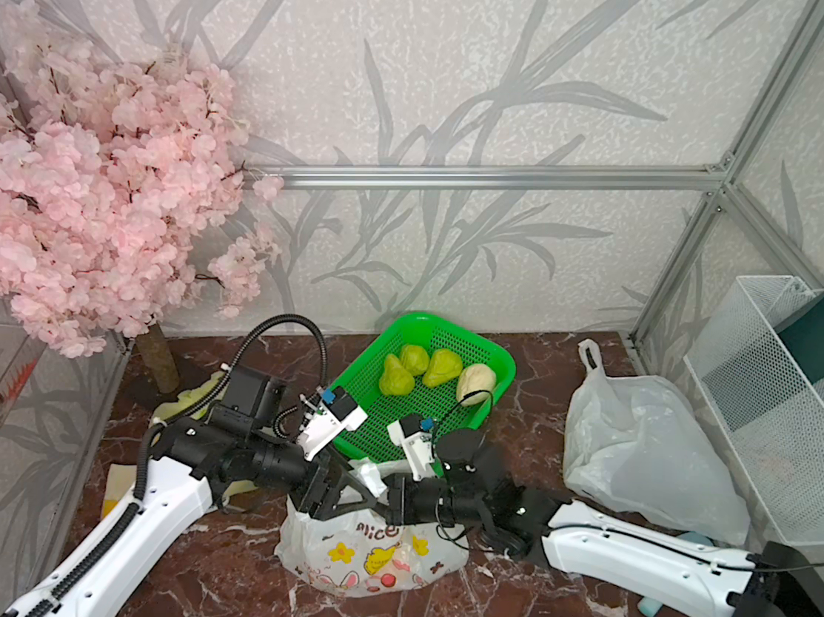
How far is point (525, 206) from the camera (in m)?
1.037
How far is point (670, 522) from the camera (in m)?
0.925
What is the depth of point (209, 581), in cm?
88.4
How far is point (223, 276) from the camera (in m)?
0.827
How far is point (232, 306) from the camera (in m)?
0.948
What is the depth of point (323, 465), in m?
0.627
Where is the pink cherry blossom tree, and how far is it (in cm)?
(94, 197), 73.2 cm
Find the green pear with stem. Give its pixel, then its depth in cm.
(394, 381), 107.1 cm
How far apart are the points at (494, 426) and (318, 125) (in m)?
0.638
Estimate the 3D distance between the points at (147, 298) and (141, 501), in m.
0.447
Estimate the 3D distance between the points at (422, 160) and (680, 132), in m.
0.434
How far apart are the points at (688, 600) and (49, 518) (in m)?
1.004
